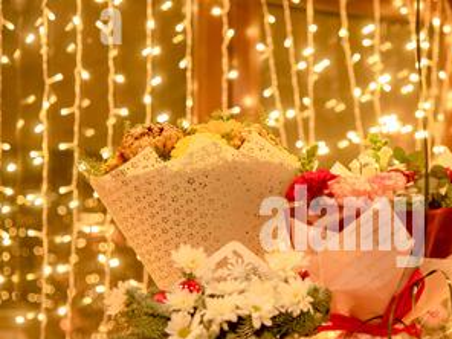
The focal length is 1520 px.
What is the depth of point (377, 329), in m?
2.344
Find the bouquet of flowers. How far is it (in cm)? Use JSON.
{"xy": [374, 267], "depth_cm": 227.3}
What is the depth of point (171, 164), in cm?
242.3
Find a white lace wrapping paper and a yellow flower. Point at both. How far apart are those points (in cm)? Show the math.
White lace wrapping paper: pixel (194, 199), depth ≈ 244.9 cm
Yellow flower: pixel (194, 142), depth ≈ 244.4 cm
Gap across the image ≈ 9.0 cm
Depth gap = 244.9 - 244.4 = 0.5 cm
Distance = sqrt(gap across the image^2 + depth gap^2) = sqrt(9.0^2 + 0.5^2) = 9.0 cm
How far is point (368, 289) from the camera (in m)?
2.281
